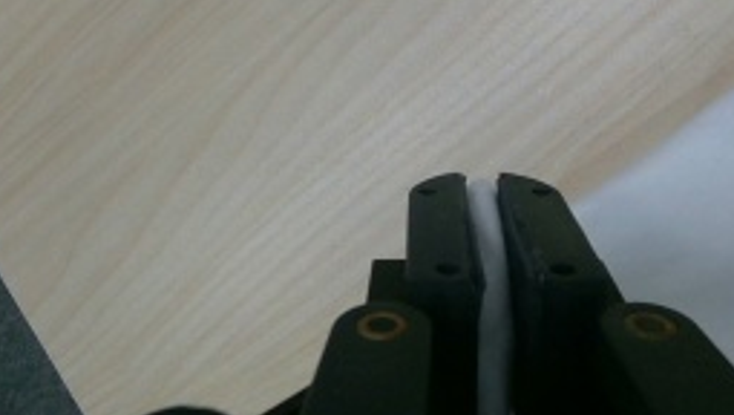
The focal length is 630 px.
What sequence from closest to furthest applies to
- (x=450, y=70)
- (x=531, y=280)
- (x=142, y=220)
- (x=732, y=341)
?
(x=531, y=280) < (x=732, y=341) < (x=450, y=70) < (x=142, y=220)

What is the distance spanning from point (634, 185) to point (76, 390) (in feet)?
0.792

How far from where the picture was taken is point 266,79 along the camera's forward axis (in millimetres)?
255

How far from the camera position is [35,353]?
1102 mm

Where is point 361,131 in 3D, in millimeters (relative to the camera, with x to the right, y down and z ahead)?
(-2, -30, 244)

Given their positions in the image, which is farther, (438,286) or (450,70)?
(450,70)

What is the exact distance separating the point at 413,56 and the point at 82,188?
15.3 centimetres

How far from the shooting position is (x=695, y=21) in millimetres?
210

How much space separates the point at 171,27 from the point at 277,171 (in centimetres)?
7.8

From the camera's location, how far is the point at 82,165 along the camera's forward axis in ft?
0.914

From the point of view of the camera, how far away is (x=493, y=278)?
0.294ft

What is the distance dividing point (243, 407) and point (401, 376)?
21.1 centimetres

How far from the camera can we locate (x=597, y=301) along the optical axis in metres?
0.073

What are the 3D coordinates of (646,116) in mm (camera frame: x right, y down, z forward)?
(100, -33, 214)

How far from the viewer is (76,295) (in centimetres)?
27.8

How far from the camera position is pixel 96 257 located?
276 mm

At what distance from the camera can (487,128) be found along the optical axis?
23.1 centimetres

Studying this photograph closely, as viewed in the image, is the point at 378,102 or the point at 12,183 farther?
the point at 12,183

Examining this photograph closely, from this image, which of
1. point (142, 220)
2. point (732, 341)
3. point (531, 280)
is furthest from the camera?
point (142, 220)

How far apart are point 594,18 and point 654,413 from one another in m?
0.196

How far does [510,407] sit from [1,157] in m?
0.277

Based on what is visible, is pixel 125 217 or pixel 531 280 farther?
pixel 125 217

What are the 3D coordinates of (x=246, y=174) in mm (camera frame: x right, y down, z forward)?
(-48, -14, 257)
